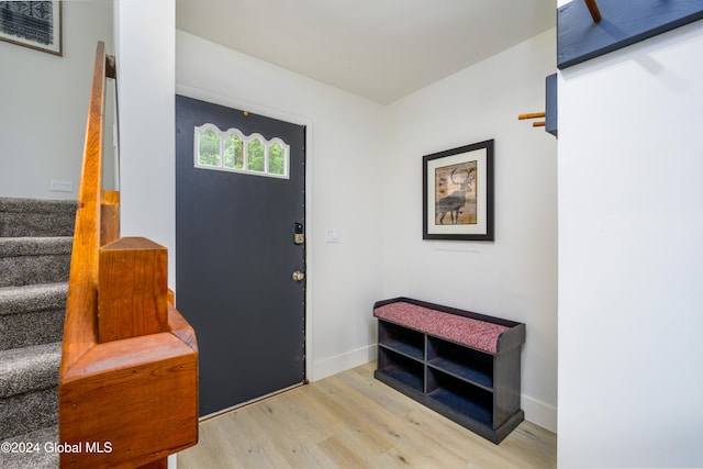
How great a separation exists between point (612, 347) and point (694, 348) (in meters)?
0.15

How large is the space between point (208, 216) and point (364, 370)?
5.89 feet

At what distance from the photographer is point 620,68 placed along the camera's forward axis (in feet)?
2.62

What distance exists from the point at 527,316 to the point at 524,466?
0.82 metres

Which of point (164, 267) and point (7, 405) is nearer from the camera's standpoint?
point (164, 267)

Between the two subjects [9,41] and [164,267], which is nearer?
[164,267]

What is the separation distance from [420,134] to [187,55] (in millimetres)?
1821

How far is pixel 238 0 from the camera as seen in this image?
1.68 meters

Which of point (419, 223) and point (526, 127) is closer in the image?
point (526, 127)

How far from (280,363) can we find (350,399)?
581 mm

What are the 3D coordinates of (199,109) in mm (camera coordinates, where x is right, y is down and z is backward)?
(-980, -806, -2002)

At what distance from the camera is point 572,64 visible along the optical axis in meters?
0.88

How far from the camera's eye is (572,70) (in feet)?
2.90

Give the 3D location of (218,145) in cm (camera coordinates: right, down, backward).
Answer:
(-89, -59, -208)

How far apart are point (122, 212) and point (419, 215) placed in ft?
7.03

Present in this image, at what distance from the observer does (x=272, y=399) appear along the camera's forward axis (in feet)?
7.33

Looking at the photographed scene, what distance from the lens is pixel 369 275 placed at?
9.62 ft

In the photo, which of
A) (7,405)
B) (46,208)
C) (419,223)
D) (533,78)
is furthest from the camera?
(419,223)

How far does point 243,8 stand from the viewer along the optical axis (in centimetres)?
174

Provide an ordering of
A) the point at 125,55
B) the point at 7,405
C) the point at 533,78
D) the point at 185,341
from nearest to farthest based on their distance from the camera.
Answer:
the point at 185,341
the point at 7,405
the point at 125,55
the point at 533,78

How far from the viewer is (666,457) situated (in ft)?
2.39

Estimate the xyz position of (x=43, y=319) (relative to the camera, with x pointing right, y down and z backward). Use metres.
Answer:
(-1.12, 0.31, -1.12)

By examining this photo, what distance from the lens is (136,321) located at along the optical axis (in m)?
0.38
